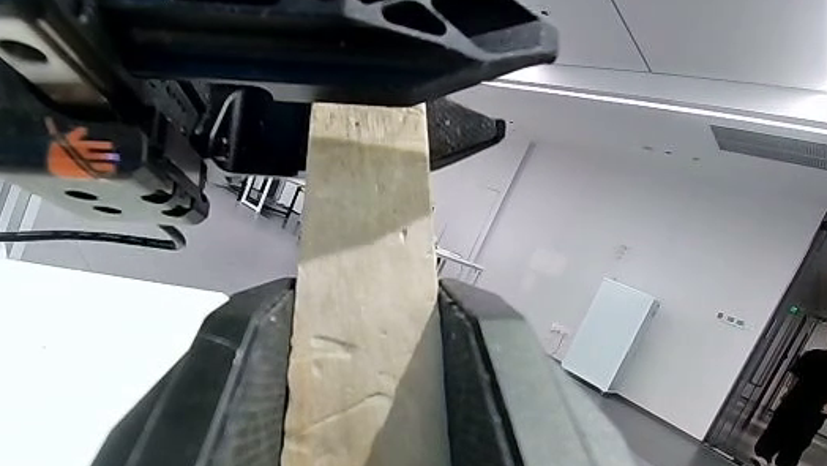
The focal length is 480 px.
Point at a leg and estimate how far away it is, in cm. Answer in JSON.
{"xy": [360, 454], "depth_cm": 7.9}
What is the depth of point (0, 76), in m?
0.093
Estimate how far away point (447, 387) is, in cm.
8.2
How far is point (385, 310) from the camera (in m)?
0.090
